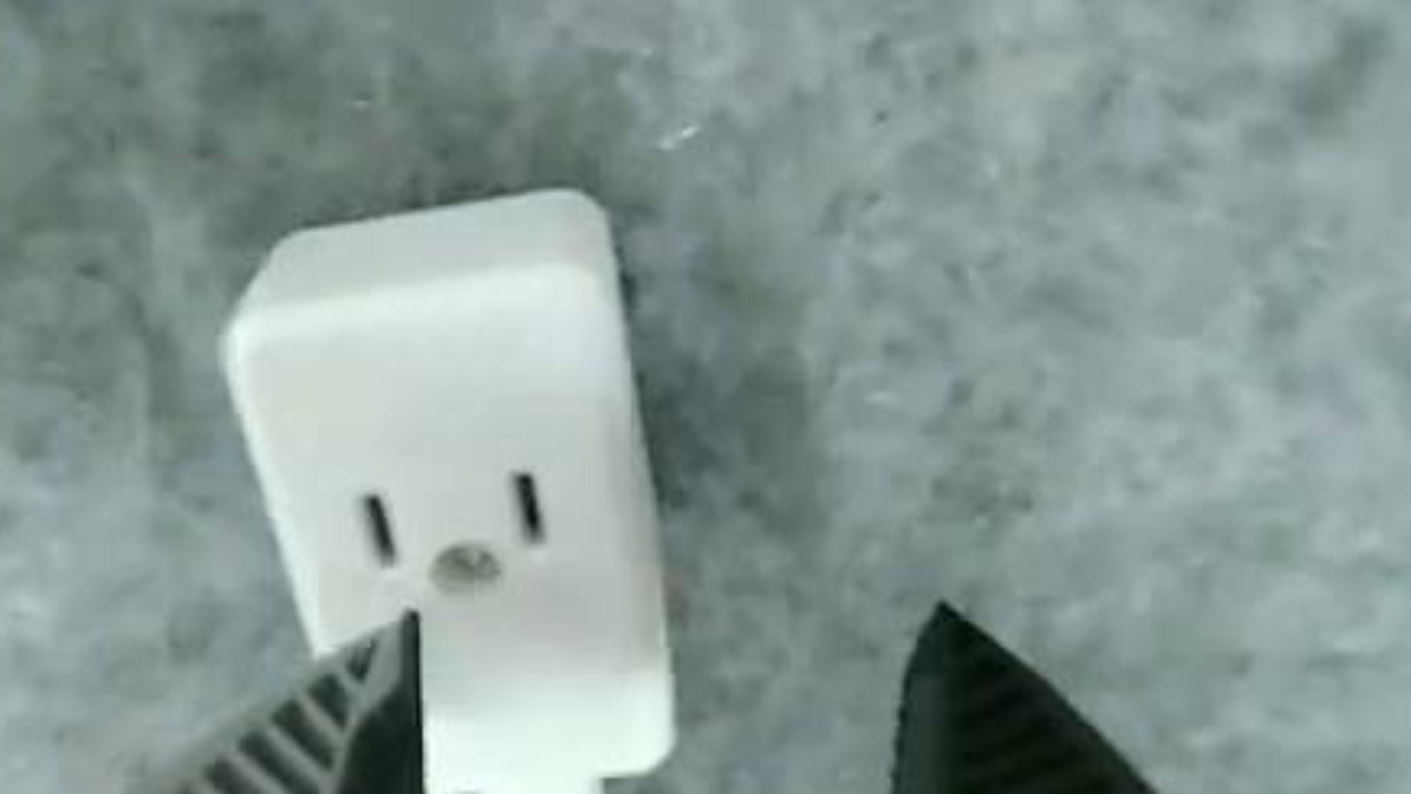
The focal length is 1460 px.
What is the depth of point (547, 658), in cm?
12.6
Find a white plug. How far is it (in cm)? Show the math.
Location: (430, 379)
Opposite edges: (284, 559), (653, 497)
Apparent size = √((653 - 284)² + (559 - 497)²) = 374 px
Actual size ≈ 3.1 cm
Distance = focal length × actual size / apparent size = 1460 × 3.1 / 374 = 12.1 cm
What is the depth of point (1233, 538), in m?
0.14
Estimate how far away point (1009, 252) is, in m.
0.13
